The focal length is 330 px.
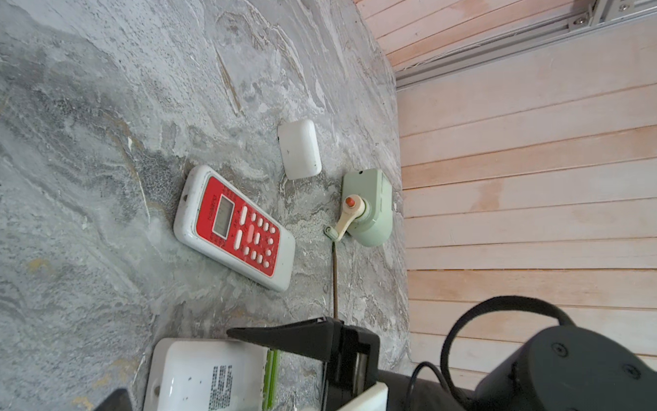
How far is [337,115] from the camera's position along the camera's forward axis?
19.19 inches

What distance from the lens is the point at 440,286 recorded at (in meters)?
0.81

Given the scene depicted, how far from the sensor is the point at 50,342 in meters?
0.14

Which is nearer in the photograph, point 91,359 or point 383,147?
point 91,359

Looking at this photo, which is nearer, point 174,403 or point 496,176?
point 174,403

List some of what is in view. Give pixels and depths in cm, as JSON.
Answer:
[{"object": "batteries", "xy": [272, 378], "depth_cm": 27.2}]

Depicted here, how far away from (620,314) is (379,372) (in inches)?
26.65

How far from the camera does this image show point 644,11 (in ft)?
2.39

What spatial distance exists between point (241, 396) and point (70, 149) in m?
0.19

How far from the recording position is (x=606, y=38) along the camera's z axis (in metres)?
0.76

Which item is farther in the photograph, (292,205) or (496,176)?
(496,176)

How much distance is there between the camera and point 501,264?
770mm

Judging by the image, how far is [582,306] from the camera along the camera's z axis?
2.335 ft

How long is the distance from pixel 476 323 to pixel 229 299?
673 millimetres

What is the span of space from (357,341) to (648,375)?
12.9 cm

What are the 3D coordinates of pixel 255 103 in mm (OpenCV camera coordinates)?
(-71, -89, 305)

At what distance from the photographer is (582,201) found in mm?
735

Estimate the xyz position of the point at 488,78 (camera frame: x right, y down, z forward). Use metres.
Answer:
(0.351, -0.267, 0.829)
